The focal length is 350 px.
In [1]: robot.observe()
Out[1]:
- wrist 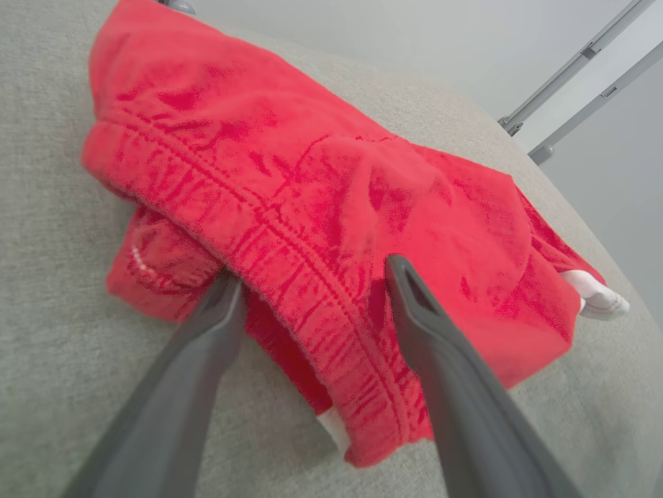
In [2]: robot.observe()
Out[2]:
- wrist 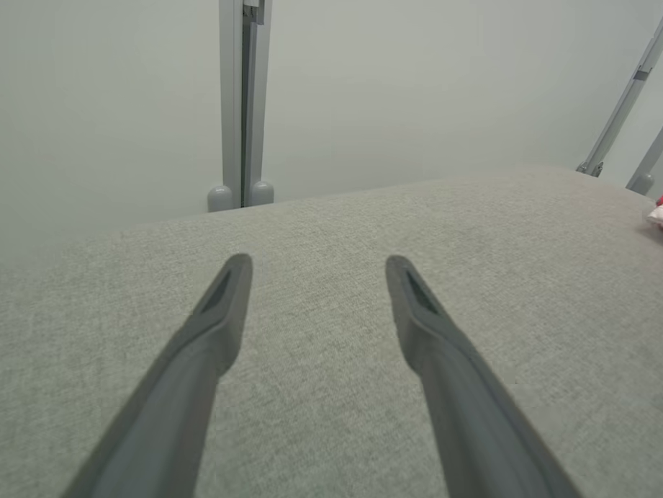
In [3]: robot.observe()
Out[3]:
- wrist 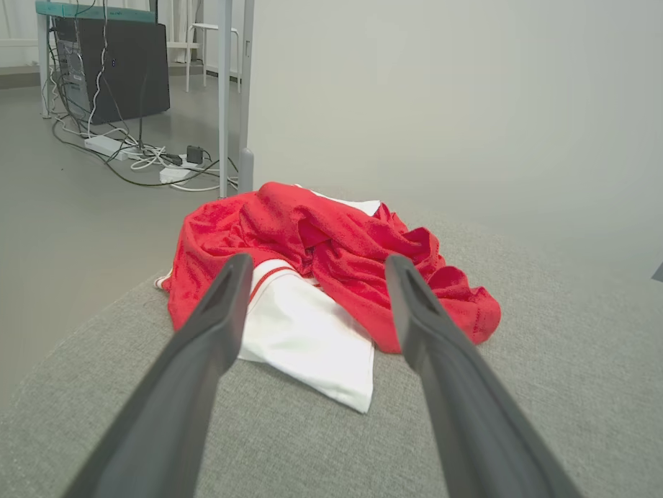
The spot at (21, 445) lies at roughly 18 cm from the camera.
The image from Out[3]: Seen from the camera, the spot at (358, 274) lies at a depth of 27 cm.
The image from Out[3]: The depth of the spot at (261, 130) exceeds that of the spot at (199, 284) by 69 cm.
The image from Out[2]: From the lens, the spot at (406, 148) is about 70 cm away.
